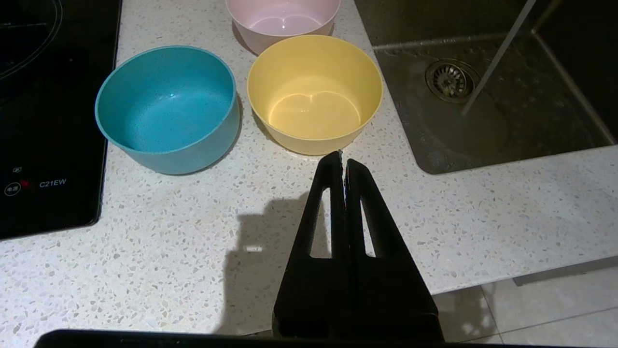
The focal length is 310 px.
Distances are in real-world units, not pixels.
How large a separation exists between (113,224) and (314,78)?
0.229 m

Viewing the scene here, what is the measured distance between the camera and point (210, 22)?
354 mm

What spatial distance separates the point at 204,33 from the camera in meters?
0.347

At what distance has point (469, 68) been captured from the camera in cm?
63.7

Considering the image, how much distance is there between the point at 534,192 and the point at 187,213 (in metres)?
0.311

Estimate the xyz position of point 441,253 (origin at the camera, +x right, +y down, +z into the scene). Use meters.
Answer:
(0.109, 0.063, 0.258)

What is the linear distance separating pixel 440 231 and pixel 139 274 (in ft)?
0.815

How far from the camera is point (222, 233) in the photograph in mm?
261

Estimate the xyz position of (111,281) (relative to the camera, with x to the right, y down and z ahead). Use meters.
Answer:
(-0.155, 0.081, 0.243)

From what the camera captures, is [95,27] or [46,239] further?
[95,27]

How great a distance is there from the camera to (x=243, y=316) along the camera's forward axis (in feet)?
0.775

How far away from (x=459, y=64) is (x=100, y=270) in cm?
69.0

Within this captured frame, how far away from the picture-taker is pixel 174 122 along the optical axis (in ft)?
0.978

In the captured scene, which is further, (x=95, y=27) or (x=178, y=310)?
(x=95, y=27)

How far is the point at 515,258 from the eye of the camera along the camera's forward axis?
0.259 metres

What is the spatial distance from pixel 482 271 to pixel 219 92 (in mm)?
281

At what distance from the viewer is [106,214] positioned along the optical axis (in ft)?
0.867

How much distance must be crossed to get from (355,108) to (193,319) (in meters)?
0.234

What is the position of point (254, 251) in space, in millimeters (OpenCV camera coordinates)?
(-45, 60, 256)

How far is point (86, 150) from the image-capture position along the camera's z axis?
0.286m
